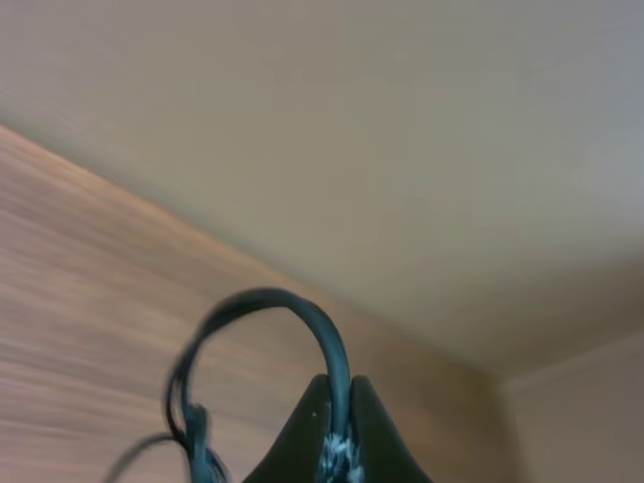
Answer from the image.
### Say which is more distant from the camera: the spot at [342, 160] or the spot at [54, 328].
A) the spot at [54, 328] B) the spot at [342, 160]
B

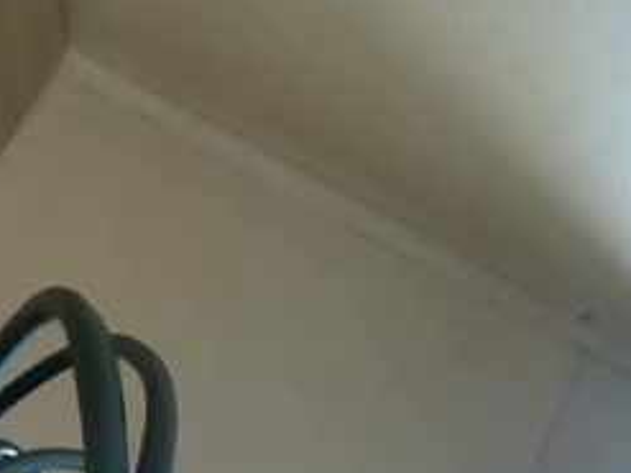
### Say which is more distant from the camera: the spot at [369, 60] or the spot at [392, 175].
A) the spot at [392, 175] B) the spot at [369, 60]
A

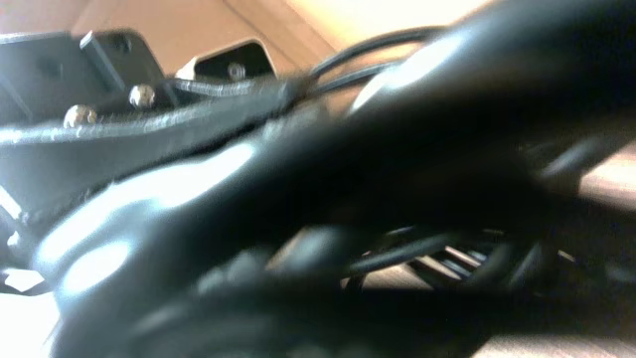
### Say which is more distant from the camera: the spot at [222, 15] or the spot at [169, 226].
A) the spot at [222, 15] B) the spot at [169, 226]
A

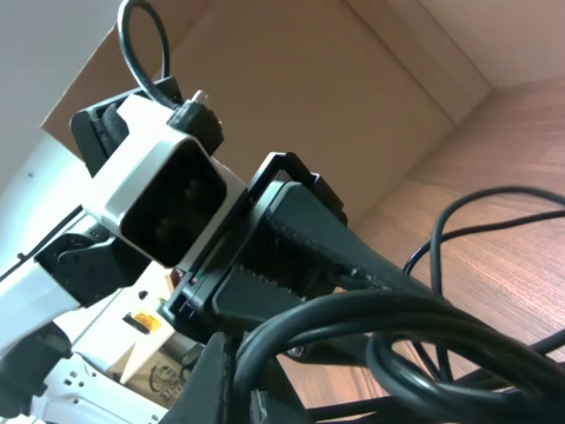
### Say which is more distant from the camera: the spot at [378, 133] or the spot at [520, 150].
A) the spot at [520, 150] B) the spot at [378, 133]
B

